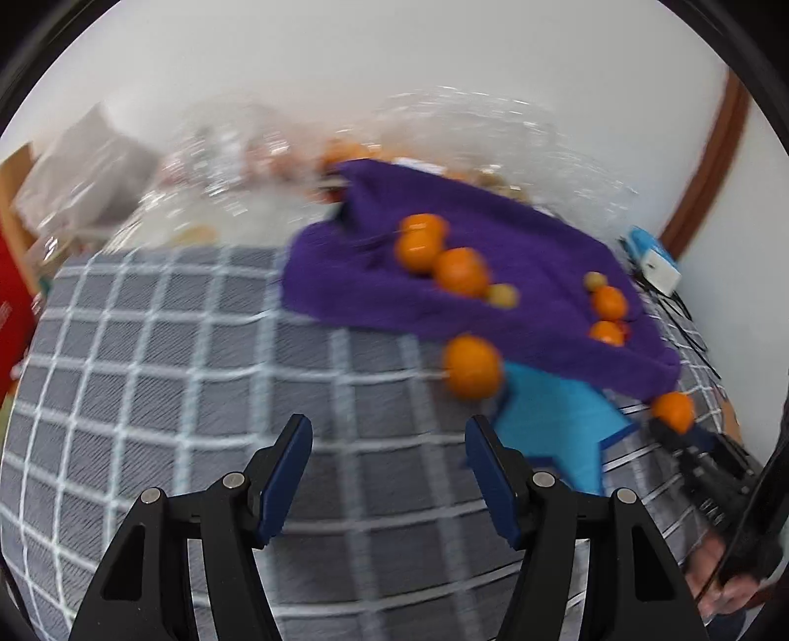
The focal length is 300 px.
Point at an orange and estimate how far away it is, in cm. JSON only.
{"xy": [472, 361], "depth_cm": 15.7}
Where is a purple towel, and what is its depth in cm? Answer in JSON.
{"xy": [343, 274], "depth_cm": 15.8}
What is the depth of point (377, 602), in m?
0.09
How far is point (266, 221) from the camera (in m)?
0.23
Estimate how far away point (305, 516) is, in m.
0.11
